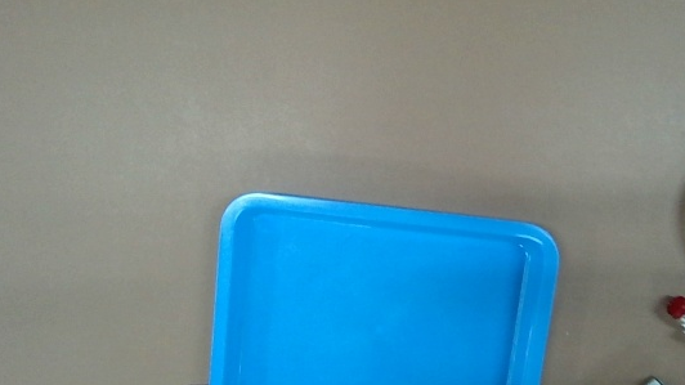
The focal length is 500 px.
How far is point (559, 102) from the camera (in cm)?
50.4
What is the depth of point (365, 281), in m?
0.524
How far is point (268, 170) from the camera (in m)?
0.513
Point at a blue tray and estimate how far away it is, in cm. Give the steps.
Pixel: (379, 327)
Opposite edges: (215, 315), (544, 352)
Size in pixels = √((544 - 215)² + (352 - 315)²) = 331 px
Physical size ≈ 33.5 cm
Depth = focal length · physical size / size in pixels = 500 · 33.5 / 331 = 50.6 cm
